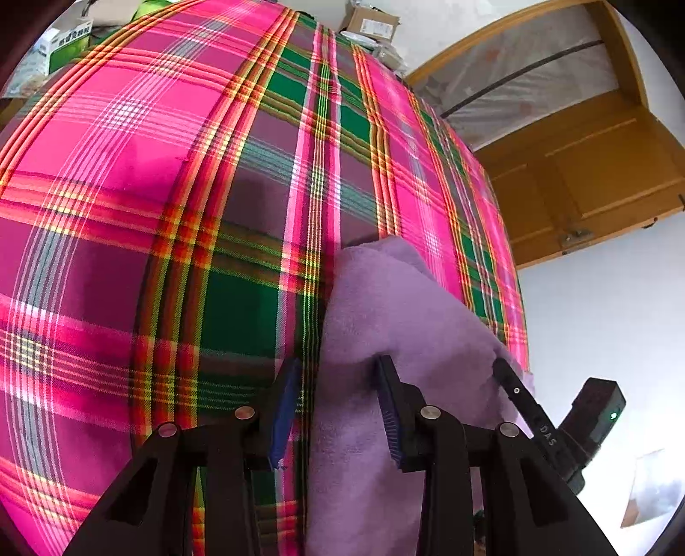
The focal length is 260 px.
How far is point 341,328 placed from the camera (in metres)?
0.122

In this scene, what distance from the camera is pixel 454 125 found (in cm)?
141.7

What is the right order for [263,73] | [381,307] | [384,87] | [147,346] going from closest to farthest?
[147,346], [381,307], [263,73], [384,87]

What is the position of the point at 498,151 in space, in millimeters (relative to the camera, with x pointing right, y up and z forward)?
(1055, 963, 1364)

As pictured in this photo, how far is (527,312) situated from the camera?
116.4 centimetres

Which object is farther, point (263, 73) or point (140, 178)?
point (263, 73)

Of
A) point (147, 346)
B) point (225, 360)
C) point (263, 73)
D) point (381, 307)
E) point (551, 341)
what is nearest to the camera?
point (147, 346)

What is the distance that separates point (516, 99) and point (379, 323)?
193.3cm

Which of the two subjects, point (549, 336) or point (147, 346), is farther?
point (549, 336)

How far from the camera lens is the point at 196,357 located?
0.098 metres

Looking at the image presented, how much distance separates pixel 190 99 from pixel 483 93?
1.808 metres

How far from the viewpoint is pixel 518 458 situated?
0.052m

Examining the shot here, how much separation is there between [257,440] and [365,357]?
0.219 ft

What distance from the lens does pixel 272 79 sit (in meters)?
0.165

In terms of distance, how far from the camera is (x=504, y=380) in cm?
20.1

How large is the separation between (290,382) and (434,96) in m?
1.800

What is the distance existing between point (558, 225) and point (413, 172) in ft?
3.801

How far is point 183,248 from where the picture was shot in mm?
104

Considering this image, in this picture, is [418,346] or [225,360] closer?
[225,360]

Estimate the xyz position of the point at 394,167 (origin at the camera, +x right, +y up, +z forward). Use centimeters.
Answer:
(5.3, 12.7, 24.0)

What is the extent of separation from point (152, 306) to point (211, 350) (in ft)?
0.106

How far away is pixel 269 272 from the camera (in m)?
0.130

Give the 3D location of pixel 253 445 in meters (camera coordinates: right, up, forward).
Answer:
(-0.027, -0.046, 0.067)
